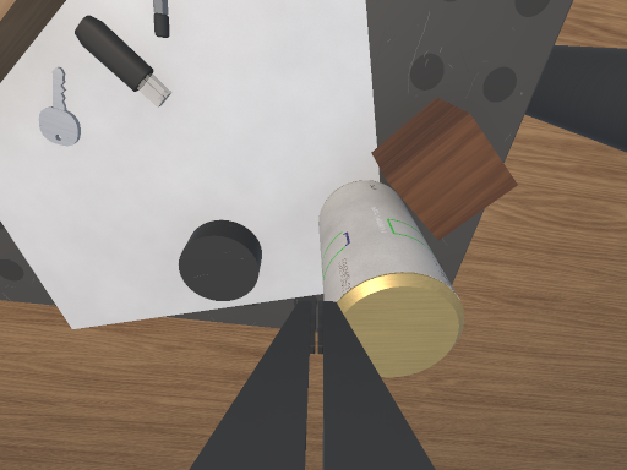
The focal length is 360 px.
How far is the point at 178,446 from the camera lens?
4.709 feet

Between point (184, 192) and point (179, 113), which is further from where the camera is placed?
point (184, 192)

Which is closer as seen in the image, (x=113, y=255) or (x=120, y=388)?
(x=113, y=255)

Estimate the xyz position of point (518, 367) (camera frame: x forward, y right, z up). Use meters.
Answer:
(1.253, 0.710, -0.460)

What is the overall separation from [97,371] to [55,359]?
133 mm

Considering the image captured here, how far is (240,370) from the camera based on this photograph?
48.44 inches

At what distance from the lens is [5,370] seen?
120.7cm

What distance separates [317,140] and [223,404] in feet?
4.301

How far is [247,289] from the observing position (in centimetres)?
27.6

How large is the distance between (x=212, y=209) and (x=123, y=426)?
1.473 meters

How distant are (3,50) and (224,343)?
107.5 cm

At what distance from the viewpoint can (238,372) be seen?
123.6cm

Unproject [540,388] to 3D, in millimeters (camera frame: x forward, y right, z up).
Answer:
(1309, 822, -556)

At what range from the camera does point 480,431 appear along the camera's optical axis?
1.428m

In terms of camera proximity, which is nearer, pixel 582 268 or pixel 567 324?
pixel 582 268

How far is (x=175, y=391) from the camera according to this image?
4.184 ft

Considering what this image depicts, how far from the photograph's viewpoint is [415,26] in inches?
8.47

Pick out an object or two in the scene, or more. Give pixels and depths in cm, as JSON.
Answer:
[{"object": "block", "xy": [443, 167], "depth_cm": 20.1}, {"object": "key", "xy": [59, 115], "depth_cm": 23.2}, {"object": "can", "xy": [386, 279], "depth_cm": 15.8}, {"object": "plug", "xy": [120, 59], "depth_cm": 21.0}, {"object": "cap", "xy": [221, 261], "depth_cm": 26.3}]
